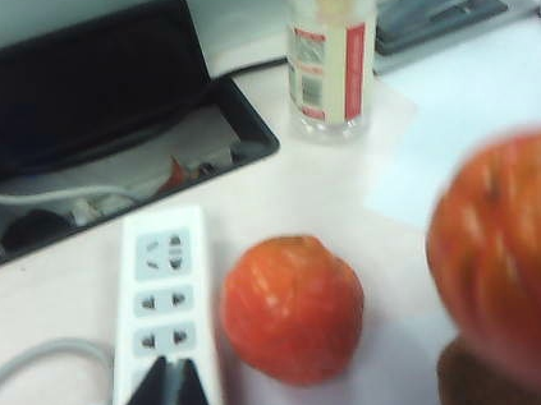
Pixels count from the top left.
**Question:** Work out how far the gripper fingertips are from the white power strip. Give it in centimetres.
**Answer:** 24.3cm.

